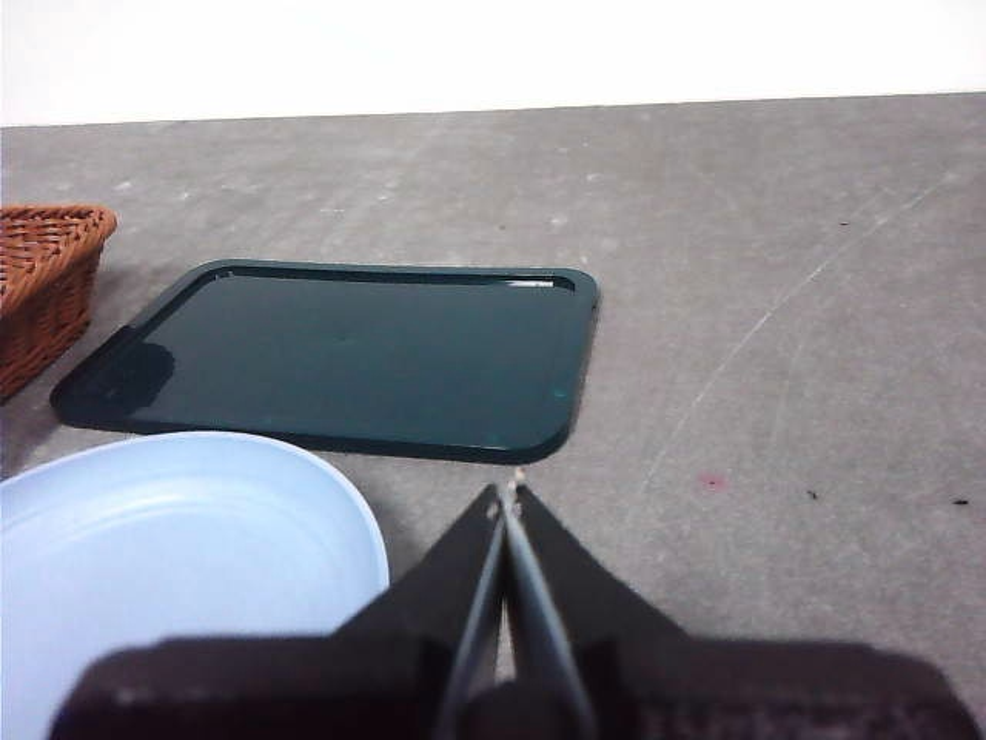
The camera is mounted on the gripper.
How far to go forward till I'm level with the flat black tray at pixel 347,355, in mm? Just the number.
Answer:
239
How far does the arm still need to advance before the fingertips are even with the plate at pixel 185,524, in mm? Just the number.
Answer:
140
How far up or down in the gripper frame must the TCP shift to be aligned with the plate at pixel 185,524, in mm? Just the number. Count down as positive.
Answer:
91
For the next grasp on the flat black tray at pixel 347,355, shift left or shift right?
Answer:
left
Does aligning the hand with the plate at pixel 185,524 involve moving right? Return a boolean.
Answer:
False
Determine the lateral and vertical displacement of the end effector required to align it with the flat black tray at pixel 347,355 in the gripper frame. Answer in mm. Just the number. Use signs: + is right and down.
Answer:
[-84, 54]
